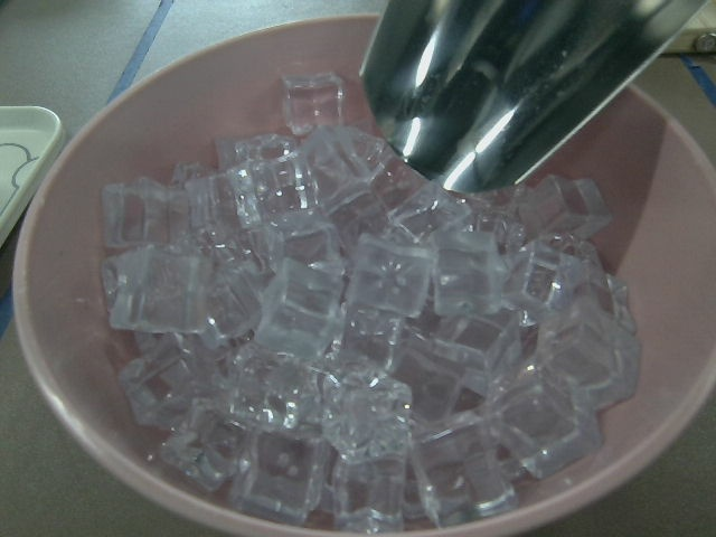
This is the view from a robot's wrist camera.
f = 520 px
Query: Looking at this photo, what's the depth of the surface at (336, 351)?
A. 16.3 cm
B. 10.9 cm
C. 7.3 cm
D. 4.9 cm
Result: A.
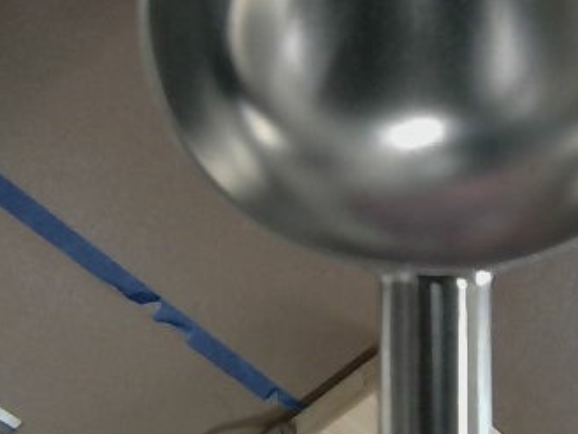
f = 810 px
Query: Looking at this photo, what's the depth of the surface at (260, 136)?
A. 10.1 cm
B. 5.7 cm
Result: A.
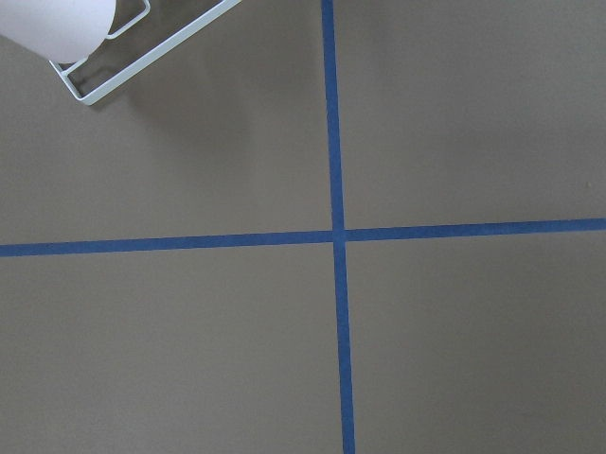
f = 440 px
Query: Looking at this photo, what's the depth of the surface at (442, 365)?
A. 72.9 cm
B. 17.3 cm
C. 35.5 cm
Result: C.
